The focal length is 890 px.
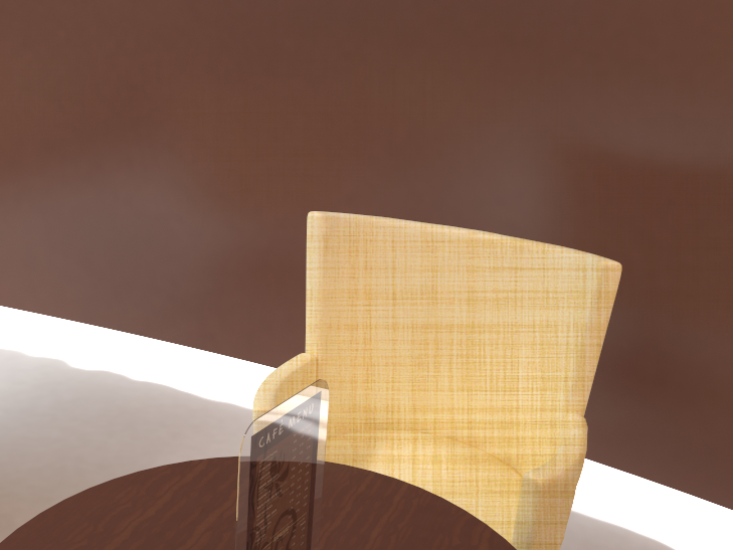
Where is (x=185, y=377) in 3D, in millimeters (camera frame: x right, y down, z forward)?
(-718, 406, 3540)

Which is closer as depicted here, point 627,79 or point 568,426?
point 568,426

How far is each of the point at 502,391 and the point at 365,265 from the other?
0.45 meters

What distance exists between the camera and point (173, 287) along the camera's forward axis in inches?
139

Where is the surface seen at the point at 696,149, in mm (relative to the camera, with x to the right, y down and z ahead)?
(944, -361, 2564)

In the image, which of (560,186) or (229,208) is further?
(229,208)

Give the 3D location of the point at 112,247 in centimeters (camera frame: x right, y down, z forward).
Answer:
(-103, -11, 357)

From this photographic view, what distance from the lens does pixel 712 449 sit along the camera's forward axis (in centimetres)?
274

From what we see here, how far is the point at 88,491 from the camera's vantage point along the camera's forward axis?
1533mm

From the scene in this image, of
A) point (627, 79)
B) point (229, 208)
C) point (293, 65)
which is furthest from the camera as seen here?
point (229, 208)

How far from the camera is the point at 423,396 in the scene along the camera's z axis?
2.28 metres

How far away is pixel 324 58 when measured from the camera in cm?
304

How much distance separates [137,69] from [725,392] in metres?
2.32

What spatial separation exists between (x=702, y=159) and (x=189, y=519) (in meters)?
1.81

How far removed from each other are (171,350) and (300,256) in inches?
32.6

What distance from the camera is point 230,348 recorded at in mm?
3507

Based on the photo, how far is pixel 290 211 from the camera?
3248 millimetres

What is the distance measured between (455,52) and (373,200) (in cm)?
59

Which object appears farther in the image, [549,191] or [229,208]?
[229,208]

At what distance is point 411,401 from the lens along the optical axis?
7.49 feet

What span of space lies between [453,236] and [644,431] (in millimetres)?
1101

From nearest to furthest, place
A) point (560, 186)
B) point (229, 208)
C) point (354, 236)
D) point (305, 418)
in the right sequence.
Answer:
point (305, 418)
point (354, 236)
point (560, 186)
point (229, 208)

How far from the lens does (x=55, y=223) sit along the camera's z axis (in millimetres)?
3630
